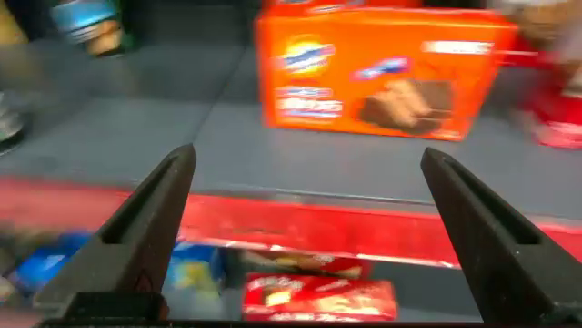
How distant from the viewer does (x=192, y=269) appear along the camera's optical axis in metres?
0.577

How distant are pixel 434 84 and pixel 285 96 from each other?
131mm

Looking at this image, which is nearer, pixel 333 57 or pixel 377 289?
pixel 333 57

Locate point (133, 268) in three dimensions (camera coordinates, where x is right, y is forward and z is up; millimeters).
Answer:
(-37, 71, -25)

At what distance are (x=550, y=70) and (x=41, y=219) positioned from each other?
49.0 cm

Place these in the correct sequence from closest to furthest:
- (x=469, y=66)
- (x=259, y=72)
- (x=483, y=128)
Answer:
(x=469, y=66) → (x=483, y=128) → (x=259, y=72)

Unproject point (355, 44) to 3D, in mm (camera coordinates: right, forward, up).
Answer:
(54, 240, 98)

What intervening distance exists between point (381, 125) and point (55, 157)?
0.312 metres

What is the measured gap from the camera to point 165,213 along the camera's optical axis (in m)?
0.092

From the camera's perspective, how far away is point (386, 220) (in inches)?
9.04

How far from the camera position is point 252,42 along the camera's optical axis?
463mm

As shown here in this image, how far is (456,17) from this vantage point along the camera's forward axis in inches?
8.67

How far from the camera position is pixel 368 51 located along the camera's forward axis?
0.242 meters

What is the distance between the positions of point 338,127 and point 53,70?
0.422 m

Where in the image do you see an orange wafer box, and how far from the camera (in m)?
[377, 74], 0.252 m

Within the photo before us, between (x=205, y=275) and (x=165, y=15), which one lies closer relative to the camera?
(x=165, y=15)

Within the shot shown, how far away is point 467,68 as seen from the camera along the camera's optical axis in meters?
0.232

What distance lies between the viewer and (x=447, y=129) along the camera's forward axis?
0.893 feet
